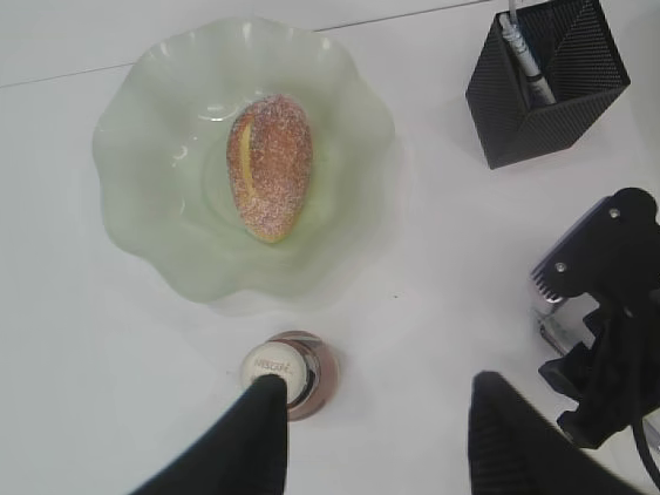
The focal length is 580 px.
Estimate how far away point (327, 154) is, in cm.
47.7
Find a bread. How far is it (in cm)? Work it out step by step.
Location: (271, 164)
Edges: (269, 97), (269, 243)
Size in pixels = 243 - 97 = 146 px
True size: about 10.9 cm
Distance = focal length * true size / size in pixels = 580 * 10.9 / 146 = 43.3 cm
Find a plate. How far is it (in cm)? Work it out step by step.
Location: (145, 130)
Edges: (96, 167), (391, 150)
Size in pixels = sqrt((391 - 96)^2 + (167 - 150)^2) = 295 px
True size: about 21.4 cm
Distance = focal length * true size / size in pixels = 580 * 21.4 / 295 = 42.1 cm
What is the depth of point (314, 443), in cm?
43.7
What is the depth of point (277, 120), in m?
0.419
